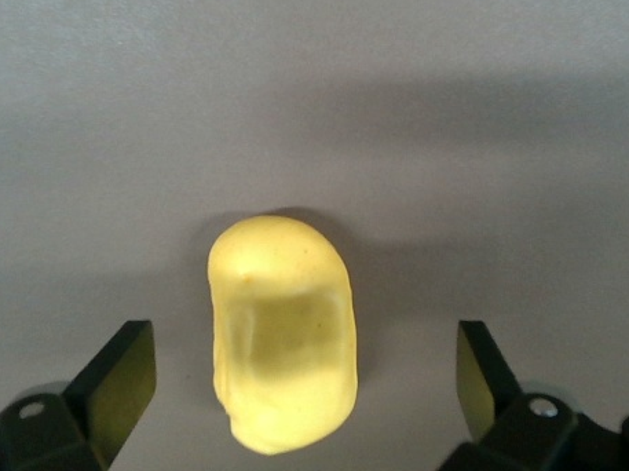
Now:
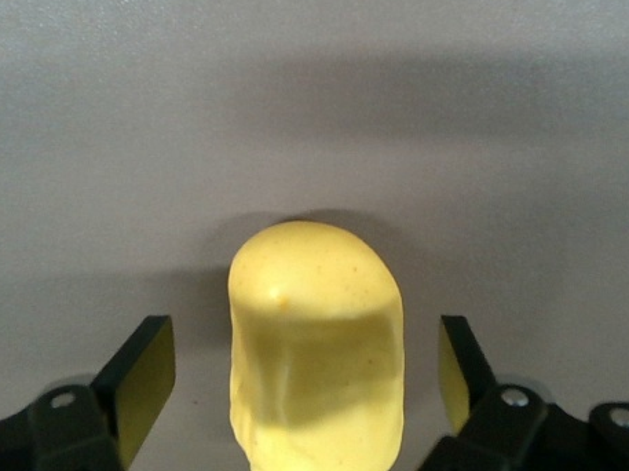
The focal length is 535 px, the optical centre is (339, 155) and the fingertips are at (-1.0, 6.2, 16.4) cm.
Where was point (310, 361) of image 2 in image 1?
[271, 327]
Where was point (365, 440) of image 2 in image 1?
[319, 391]
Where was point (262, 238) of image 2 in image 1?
[232, 230]
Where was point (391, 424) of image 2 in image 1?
[341, 380]
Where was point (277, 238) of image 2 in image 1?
[243, 229]
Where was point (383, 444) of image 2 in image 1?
[335, 396]
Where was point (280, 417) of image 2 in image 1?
[249, 375]
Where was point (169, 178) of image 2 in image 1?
[158, 185]
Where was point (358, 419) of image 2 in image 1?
[312, 374]
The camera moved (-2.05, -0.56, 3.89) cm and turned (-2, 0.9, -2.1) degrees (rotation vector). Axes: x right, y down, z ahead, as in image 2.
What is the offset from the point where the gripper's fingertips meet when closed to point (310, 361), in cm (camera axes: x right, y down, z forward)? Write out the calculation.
In image 1: (271, 327)
Lens distortion: small
Without the rotation = (271, 327) rotated by (2, -0.9, 2.1) degrees = (257, 304)
Disparity in y = 304 - 361 = -57 px
Pixels from centre = 304 - 155 = 149 px
Depth = (focal length * move down - pixels from centre * move ahead) / disparity = (535 * (-0.56) - 149 * 3.89) / (-57) = (-299.6 - 579.61) / (-57) = -879.21 / (-57) = 15.4 cm
Right of the camera = (x - centre x) * depth / focal length = (310 - 339) * 15.4 / 535 = -0.8 cm
Down from the camera = (y - centre y) * depth / focal length = (361 - 155) * 15.4 / 535 = 5.9 cm
From the fingertips = (right, down, depth) - fingertips = (-0.8, 5.9, 15.4) - (-1.0, 6.2, 16.4) = (0.2, -0.3, -1.0) cm
Between the fingers? yes
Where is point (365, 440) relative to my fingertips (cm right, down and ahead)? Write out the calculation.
In image 1: (319, 391)
Lens distortion: small
Without the rotation = (319, 391) rotated by (2, -0.9, 2.1) degrees = (303, 368)
Disparity in y = 368 - 440 = -72 px
Pixels from centre = 368 - 155 = 213 px
Depth = (focal length * move down - pixels from centre * move ahead) / disparity = (535 * (-0.56) - 213 * 3.89) / (-72) = (-299.6 - 828.57) / (-72) = -1128.17 / (-72) = 15.7 cm
Right of the camera = (x - centre x) * depth / focal length = (365 - 339) * 15.7 / 535 = 0.8 cm
Down from the camera = (y - centre y) * depth / focal length = (440 - 155) * 15.7 / 535 = 8.4 cm
From the fingertips = (right, down, depth) - fingertips = (0.8, 8.4, 15.7) - (-1.0, 6.2, 16.4) = (1.8, 2.2, -0.7) cm
Between the fingers? no
